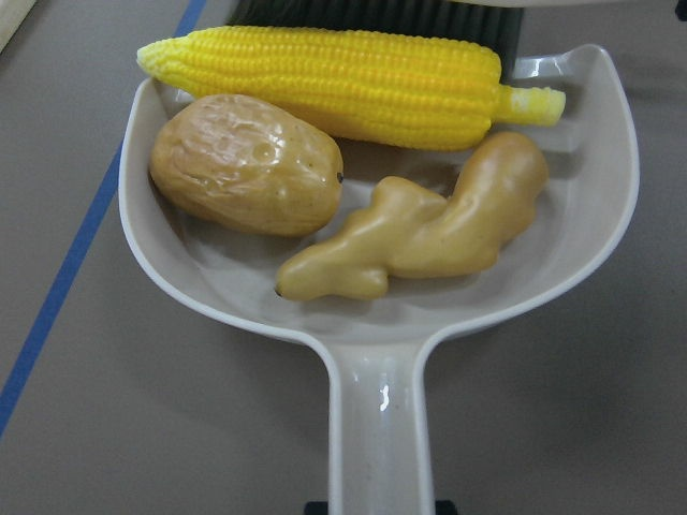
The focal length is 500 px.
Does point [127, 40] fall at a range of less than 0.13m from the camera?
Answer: No
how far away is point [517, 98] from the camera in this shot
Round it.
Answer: I'd estimate 22cm.
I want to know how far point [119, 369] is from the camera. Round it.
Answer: The camera is 24cm from point [119, 369].
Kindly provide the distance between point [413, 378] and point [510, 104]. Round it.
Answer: Around 13cm, point to point.
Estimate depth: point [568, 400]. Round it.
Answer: Depth: 22cm.
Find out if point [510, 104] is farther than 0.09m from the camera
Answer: Yes
